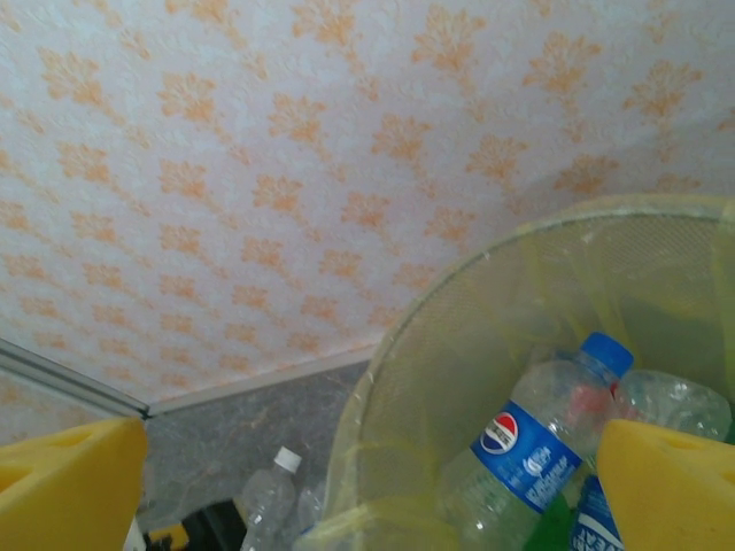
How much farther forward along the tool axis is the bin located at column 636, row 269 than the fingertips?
Around 7.2 in to go.
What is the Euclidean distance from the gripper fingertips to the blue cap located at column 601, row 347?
About 9.7 in.
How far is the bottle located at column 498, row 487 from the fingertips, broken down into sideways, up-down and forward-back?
The fingertips need to go 3.0 in right, 6.4 in down and 4.6 in forward.
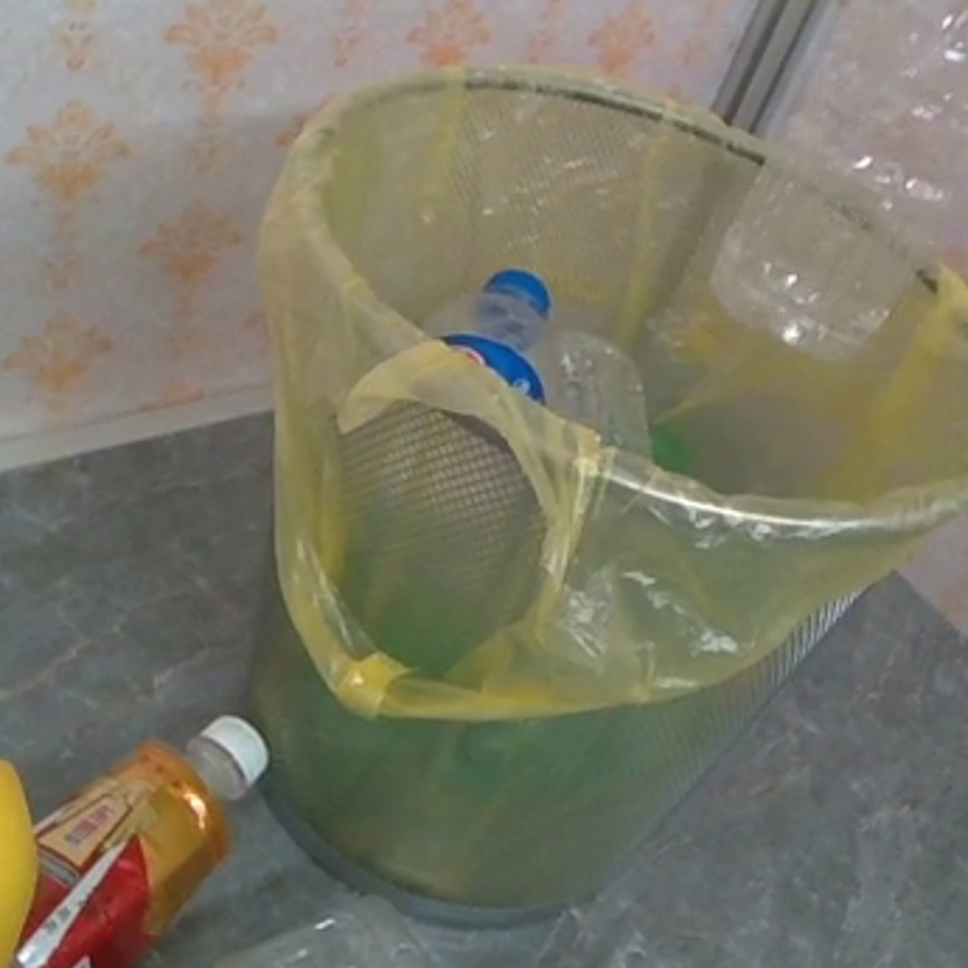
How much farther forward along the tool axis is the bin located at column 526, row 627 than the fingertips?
Around 6.4 in to go.
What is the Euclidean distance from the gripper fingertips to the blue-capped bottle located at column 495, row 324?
About 14.4 in.
